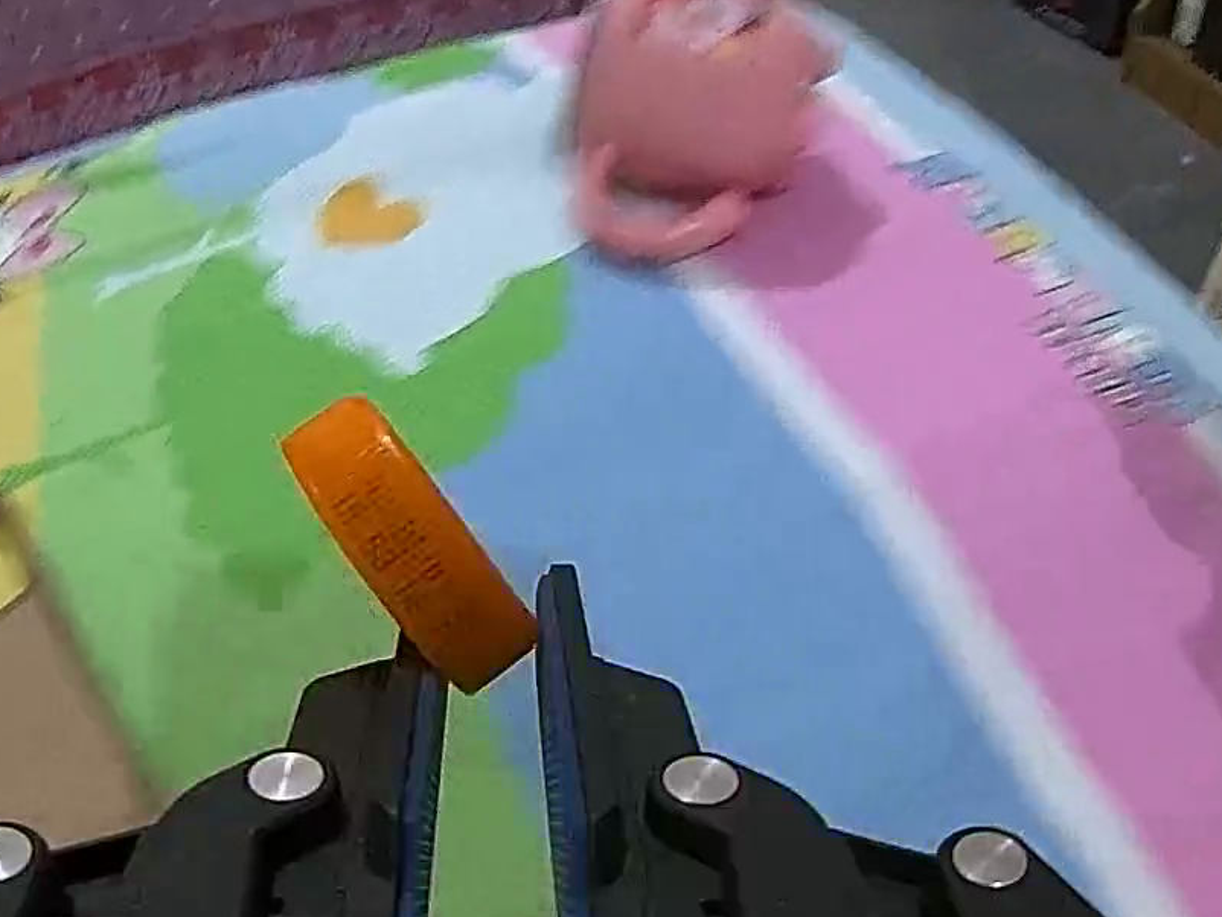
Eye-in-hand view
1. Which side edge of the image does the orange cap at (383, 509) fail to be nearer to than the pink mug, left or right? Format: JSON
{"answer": "right"}
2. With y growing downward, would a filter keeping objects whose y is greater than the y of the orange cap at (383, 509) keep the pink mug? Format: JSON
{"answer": "no"}
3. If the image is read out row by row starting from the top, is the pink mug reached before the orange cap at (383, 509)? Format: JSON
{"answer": "yes"}
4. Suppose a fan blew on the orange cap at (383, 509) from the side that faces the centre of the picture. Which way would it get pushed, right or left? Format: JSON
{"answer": "left"}
